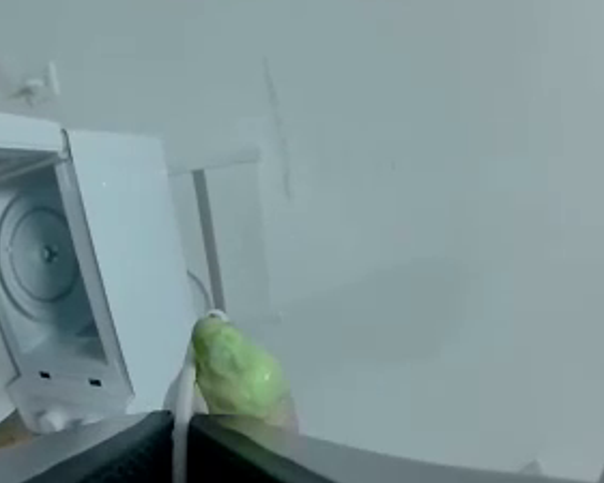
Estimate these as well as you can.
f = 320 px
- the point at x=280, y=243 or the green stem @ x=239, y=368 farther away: the point at x=280, y=243
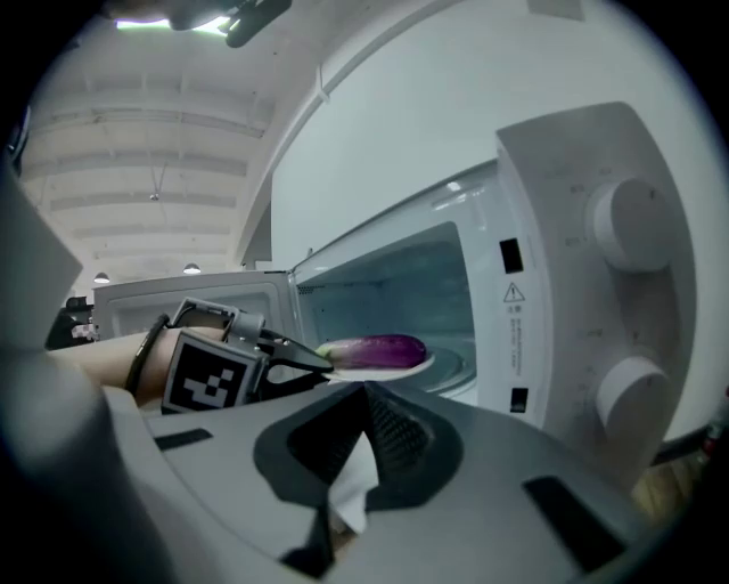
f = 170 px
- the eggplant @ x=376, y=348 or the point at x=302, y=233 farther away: the point at x=302, y=233
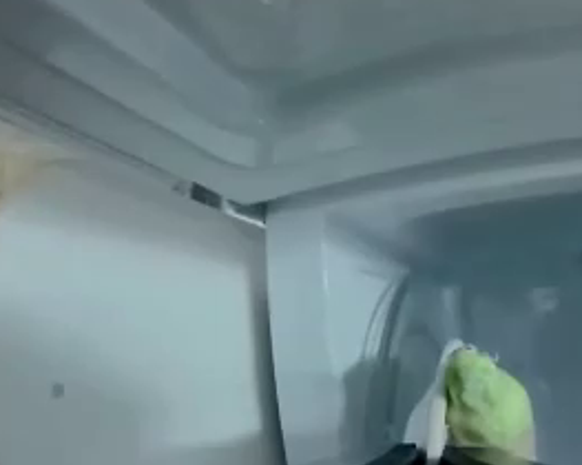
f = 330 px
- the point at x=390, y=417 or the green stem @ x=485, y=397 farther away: the point at x=390, y=417
